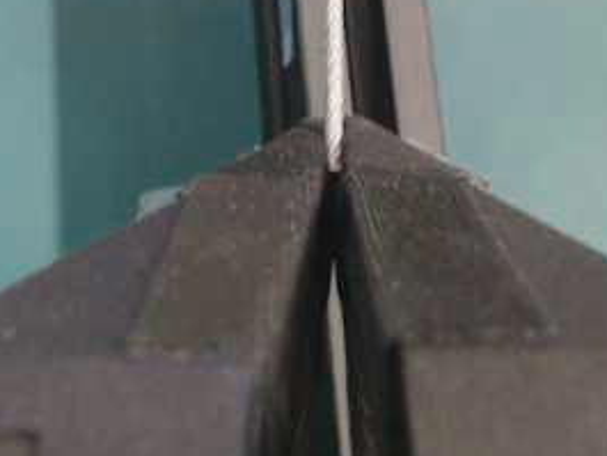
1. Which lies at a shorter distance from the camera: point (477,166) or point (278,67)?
point (278,67)
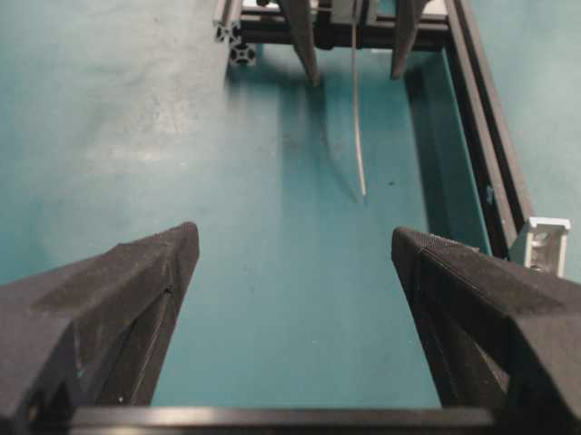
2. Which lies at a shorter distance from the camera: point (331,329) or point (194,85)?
point (331,329)
